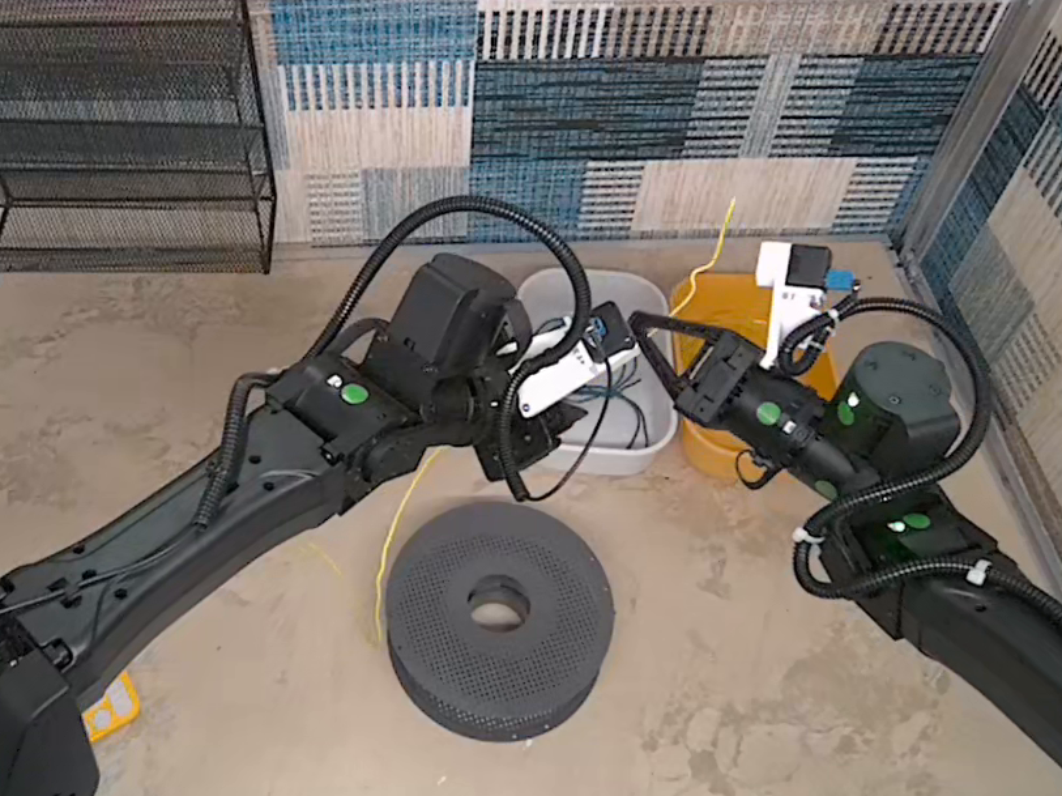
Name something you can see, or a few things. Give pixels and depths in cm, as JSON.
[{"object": "dark grey foam spool", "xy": [461, 677], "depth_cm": 82.4}, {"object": "black wire shelf rack", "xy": [64, 126], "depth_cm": 112.3}]
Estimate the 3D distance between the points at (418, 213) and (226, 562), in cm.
24.3
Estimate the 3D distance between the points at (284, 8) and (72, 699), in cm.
77.7
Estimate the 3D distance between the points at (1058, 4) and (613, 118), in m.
0.451
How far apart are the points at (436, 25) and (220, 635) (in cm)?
65.5
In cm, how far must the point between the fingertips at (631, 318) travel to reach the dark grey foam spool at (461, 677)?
32.9
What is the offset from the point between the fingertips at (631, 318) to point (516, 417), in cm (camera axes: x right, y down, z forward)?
-9.7, 7.1, -7.4
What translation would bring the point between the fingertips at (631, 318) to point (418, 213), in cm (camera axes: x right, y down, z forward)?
-16.5, -6.1, -14.0
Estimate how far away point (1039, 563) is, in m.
1.013
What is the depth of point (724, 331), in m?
0.706
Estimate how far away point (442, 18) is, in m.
1.045
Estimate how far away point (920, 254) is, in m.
1.273
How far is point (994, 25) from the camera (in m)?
1.067
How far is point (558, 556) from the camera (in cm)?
90.1
